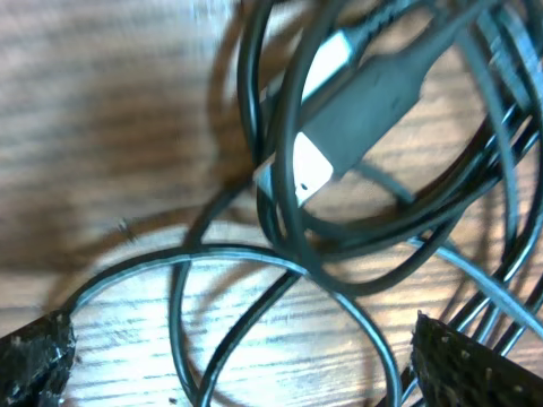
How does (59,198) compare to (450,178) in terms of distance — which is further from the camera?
(450,178)

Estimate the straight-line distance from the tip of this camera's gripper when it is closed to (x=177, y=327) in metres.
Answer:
0.03

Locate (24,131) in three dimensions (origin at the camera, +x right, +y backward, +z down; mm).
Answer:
(-66, -94, -19)

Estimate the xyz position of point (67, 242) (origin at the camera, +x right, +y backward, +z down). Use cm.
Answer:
(-6.0, -10.4, 1.1)

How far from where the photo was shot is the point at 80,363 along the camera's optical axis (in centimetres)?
11.5

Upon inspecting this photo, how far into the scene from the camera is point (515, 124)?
0.418 feet

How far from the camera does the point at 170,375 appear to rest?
125mm

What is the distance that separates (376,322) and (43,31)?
141 mm

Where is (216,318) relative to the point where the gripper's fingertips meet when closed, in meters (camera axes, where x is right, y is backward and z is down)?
(-0.012, -0.028, 0.005)

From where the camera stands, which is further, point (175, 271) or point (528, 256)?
point (528, 256)

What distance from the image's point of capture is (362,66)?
3.04 inches

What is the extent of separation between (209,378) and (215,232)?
0.05 metres

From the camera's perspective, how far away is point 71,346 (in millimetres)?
92

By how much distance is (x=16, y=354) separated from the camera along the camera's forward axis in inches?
2.72

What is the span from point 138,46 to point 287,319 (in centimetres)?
9.9

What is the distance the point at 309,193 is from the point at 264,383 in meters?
0.09

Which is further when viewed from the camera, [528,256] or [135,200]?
[528,256]

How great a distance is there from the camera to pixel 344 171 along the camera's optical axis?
0.08 meters

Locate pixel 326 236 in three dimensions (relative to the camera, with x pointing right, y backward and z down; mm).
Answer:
(18, -123, 11)

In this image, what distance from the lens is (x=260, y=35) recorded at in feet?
0.32

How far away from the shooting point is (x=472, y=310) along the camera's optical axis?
0.15 metres

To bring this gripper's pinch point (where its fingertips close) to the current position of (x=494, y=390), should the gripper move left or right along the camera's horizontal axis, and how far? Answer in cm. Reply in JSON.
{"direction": "right", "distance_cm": 4.7}

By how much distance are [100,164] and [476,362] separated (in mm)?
102

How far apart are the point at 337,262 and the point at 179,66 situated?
8.1 centimetres

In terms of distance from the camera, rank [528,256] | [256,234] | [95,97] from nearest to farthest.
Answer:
1. [95,97]
2. [256,234]
3. [528,256]

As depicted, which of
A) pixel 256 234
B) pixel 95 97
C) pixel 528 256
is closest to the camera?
pixel 95 97

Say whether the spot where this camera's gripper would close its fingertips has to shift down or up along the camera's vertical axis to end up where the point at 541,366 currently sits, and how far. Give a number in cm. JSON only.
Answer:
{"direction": "down", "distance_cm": 4.0}
